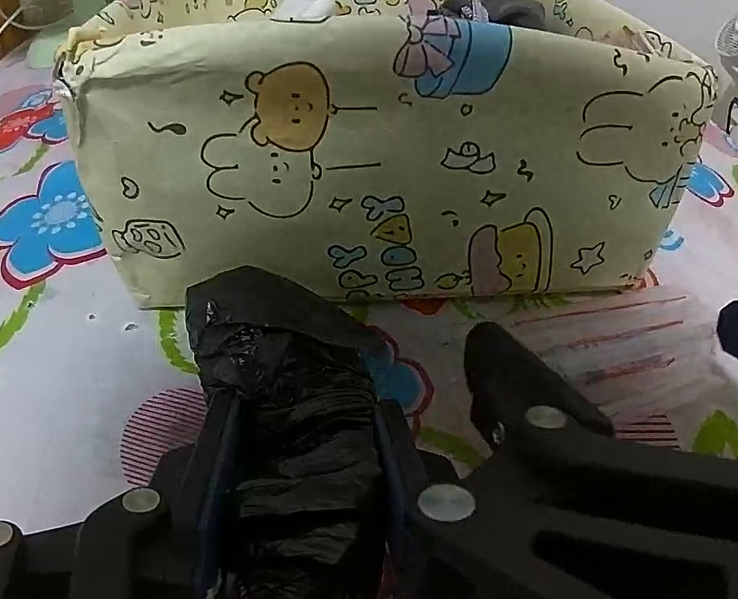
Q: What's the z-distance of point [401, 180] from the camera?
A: Approximately 130 millimetres.
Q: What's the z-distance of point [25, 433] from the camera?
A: Approximately 125 millimetres.
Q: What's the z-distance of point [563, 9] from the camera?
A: Approximately 189 millimetres.
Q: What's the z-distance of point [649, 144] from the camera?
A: Approximately 128 millimetres.
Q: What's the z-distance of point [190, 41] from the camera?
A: Approximately 92 millimetres.
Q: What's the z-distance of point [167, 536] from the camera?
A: Approximately 65 millimetres.
